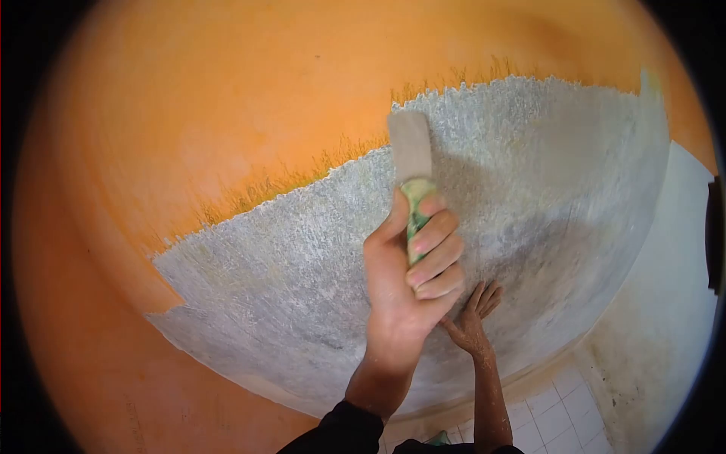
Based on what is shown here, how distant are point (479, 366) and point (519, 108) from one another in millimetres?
457

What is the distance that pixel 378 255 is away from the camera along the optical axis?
186 mm

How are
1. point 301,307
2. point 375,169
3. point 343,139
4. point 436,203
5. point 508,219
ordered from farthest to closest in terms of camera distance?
point 301,307 → point 508,219 → point 375,169 → point 343,139 → point 436,203

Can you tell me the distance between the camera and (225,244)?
28.0 cm

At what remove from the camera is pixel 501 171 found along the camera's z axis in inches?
10.62

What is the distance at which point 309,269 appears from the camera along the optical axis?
325 millimetres

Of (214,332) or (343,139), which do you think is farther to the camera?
(214,332)

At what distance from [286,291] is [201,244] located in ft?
0.502

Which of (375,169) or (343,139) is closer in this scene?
(343,139)

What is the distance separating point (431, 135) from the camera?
23.6cm

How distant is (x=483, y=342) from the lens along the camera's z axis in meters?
0.391

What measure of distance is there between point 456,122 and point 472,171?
6.9 centimetres

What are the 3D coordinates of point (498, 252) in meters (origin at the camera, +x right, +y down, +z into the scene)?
(0.223, 0.029, 0.357)

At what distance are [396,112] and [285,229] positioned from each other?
0.624 ft

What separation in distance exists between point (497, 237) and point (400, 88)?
0.272 metres

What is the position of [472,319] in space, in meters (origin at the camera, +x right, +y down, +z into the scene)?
(0.208, 0.168, 0.413)

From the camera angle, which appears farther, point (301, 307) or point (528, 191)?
point (301, 307)

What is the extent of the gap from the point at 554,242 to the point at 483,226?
0.744 feet

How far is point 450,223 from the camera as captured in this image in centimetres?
18.5

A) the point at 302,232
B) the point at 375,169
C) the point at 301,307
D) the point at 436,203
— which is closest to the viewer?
the point at 436,203

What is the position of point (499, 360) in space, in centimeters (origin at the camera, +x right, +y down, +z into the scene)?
(53.6, 51.2, 74.4)

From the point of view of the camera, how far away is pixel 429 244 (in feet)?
0.591

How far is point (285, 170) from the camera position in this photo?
0.236 metres
